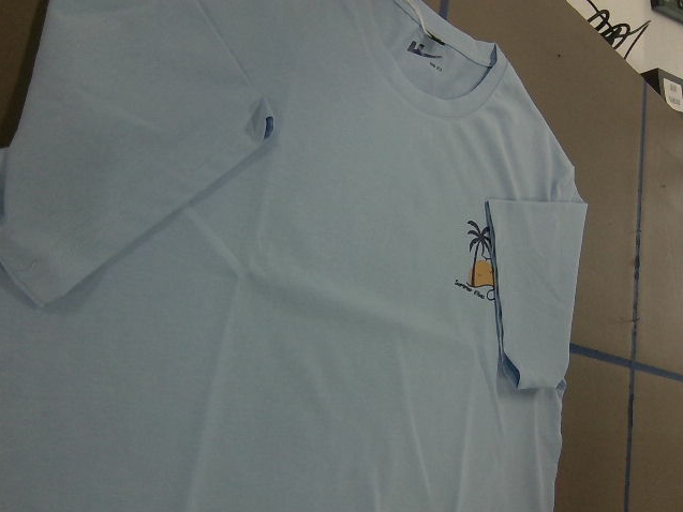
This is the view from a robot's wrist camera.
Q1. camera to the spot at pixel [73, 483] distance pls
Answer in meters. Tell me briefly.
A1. Roughly 0.249 m from the viewpoint.

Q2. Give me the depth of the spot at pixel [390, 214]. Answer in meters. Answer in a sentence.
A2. It's 0.393 m away.

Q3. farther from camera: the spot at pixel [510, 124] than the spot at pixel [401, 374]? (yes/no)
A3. Yes

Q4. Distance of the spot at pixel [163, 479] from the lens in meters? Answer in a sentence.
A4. The spot at pixel [163, 479] sits about 0.275 m away.

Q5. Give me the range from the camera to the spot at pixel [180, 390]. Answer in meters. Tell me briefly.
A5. 0.285 m from the camera.

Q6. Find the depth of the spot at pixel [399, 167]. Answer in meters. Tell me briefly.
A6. 0.403 m or so.

